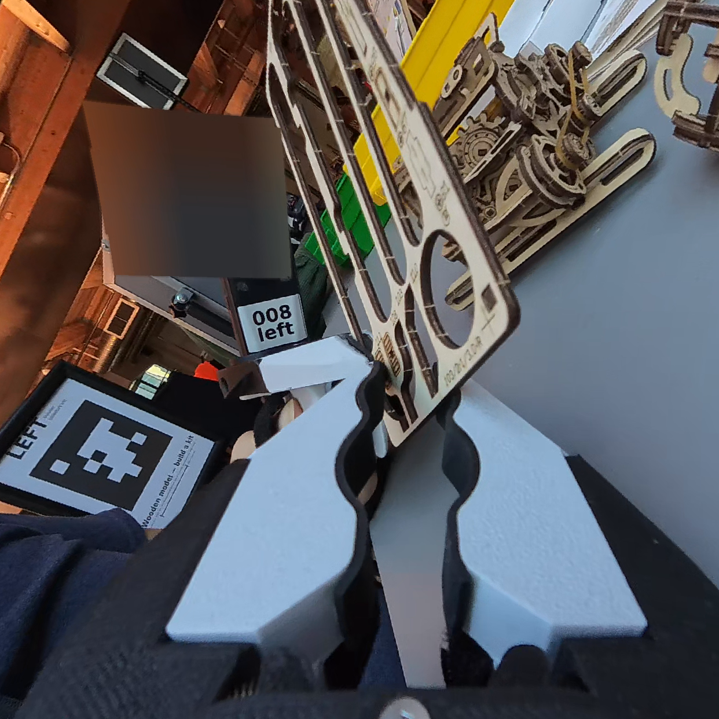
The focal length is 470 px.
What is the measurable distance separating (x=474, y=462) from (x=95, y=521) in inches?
14.43

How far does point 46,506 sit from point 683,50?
2.901 ft

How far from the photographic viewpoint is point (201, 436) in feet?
3.030

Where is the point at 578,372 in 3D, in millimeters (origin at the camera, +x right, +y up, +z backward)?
(84, -6, -168)

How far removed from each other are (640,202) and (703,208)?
3.7 cm

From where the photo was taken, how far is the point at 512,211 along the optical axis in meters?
0.212

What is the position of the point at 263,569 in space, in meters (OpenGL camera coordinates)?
(-0.014, -0.033, -0.071)

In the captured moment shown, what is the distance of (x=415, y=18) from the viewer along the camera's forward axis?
4.570 meters

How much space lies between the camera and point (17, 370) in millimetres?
5251

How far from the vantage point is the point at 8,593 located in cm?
26.6

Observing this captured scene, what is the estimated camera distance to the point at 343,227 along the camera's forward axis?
16.6cm

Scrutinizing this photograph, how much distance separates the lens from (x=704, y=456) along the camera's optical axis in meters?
0.107

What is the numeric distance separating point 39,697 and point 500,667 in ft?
0.187

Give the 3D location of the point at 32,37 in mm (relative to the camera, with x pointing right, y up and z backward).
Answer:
(-2696, 2671, -4629)

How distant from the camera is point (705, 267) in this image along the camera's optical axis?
0.139 m

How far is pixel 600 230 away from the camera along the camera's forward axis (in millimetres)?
205
